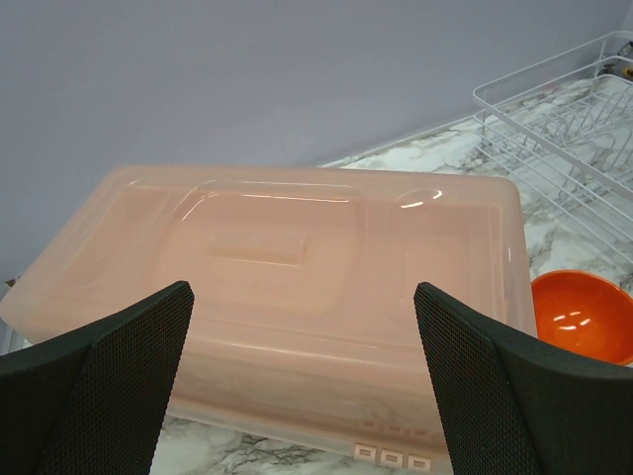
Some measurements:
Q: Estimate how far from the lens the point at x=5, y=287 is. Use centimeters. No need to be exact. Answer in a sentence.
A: The range from the camera to the point at x=5, y=287 is 64 cm.
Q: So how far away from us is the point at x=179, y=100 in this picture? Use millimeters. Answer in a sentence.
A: Measured from the camera, the point at x=179, y=100 is 541 mm away.
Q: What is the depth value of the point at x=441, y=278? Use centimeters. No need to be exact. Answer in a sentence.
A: Measured from the camera, the point at x=441, y=278 is 26 cm away.
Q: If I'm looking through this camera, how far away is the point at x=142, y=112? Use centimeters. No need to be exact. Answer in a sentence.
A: From where the picture was taken, the point at x=142, y=112 is about 53 cm away.
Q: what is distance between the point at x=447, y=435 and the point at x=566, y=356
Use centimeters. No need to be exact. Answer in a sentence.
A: The vector from the point at x=447, y=435 to the point at x=566, y=356 has a length of 5 cm.
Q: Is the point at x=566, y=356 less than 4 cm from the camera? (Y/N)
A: N
